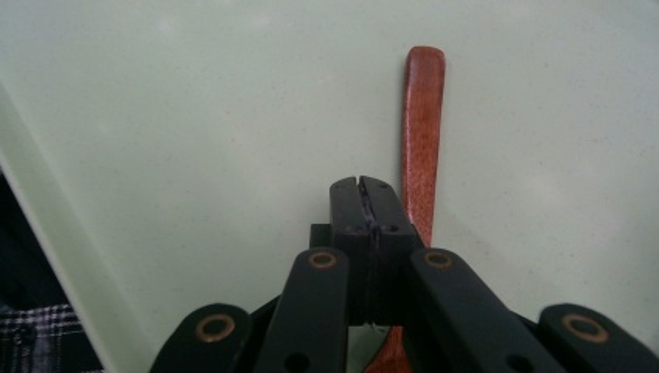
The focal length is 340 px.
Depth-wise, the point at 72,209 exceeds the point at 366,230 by 61mm.
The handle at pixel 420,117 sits 136mm from the camera.
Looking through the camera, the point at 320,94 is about 147mm away.
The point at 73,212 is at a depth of 137mm.
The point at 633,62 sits 140mm from the camera.
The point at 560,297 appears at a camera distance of 113mm.
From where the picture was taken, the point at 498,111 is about 138mm away.
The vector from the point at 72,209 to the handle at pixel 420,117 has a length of 147mm.
